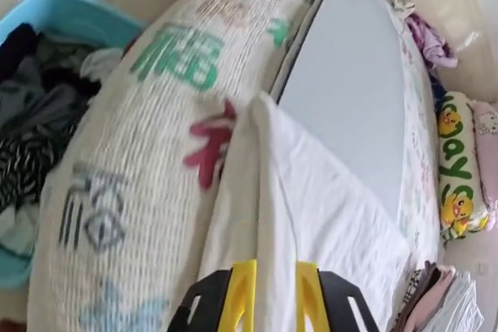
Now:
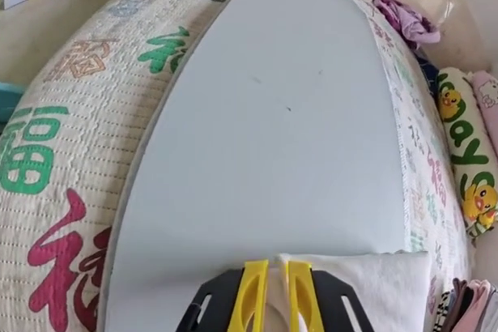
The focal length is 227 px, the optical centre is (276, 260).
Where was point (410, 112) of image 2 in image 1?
[415, 123]
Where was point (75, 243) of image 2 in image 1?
[228, 135]
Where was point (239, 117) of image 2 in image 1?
[324, 97]
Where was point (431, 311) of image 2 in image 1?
[405, 279]
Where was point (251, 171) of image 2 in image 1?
[327, 132]
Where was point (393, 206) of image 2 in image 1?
[393, 186]
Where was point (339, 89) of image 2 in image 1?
[373, 94]
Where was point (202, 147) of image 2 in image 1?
[306, 108]
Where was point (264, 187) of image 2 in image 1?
[332, 144]
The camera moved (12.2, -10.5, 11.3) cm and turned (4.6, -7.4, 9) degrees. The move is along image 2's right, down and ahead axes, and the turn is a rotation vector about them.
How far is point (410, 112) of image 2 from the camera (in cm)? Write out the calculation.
Same point in image 1: (415, 123)
Lens distortion: too large to triangulate
Depth ≈ 63.3 cm
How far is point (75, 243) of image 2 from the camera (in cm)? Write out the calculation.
Same point in image 1: (228, 135)
Lens distortion: too large to triangulate
Depth ≈ 14.5 cm
